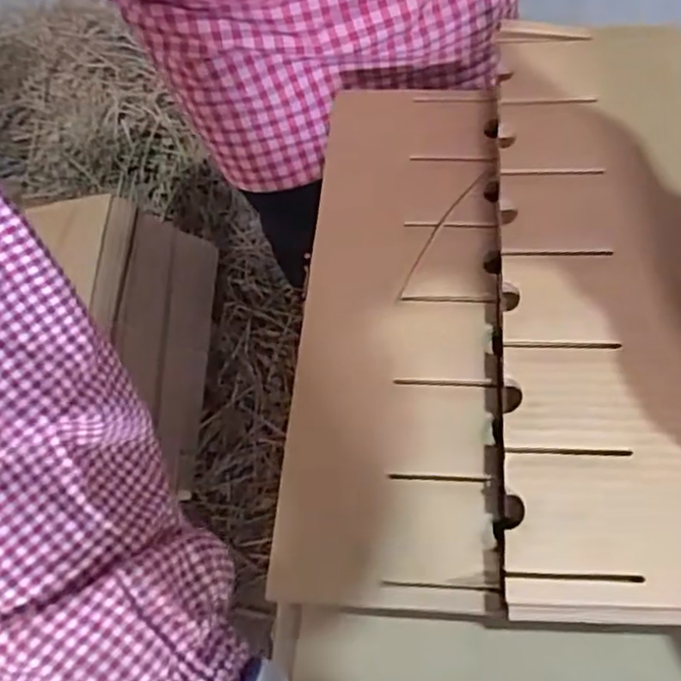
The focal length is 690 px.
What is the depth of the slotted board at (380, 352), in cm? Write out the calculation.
Endpoints: (383, 90), (383, 607)
Actual size ≈ 35.1 cm
Apparent size = 607 - 90 = 517 px
Depth = focal length · actual size / apparent size = 690 · 35.1 / 517 = 46.8 cm
